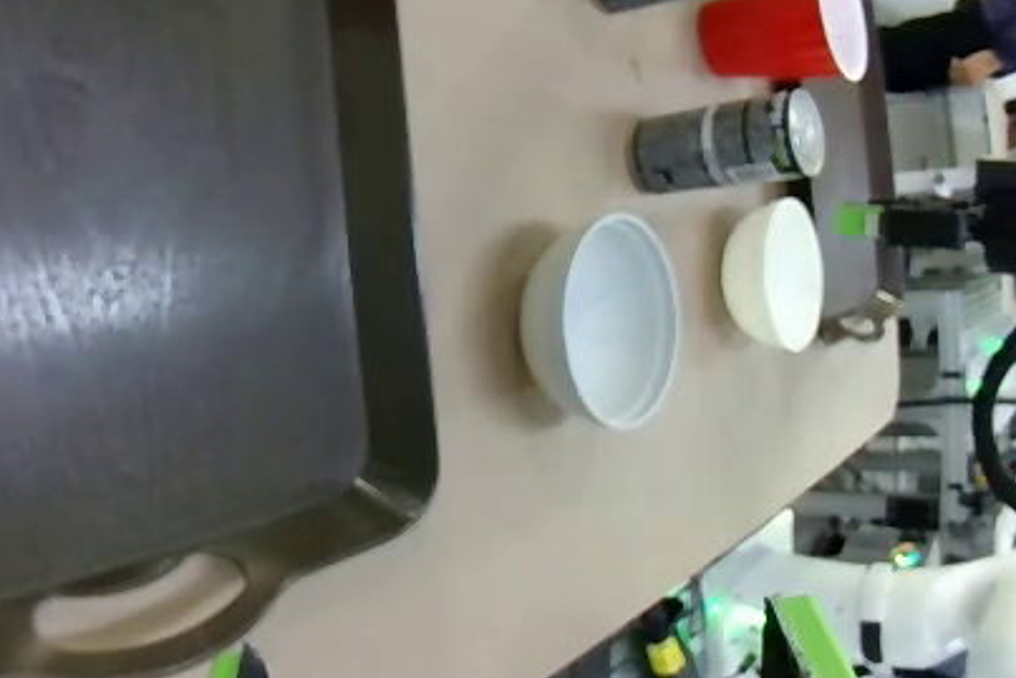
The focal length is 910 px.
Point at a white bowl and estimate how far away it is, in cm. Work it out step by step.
Pixel: (601, 293)
Edge pixels: (600, 220), (600, 422)
Apparent span = 422 - 220 = 202 px
True span ≈ 10.5 cm
Depth = focal length × true span / apparent span = 910 × 10.5 / 202 = 47.3 cm
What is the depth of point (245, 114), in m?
0.35
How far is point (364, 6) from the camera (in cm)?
38.0
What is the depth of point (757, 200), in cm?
68.9
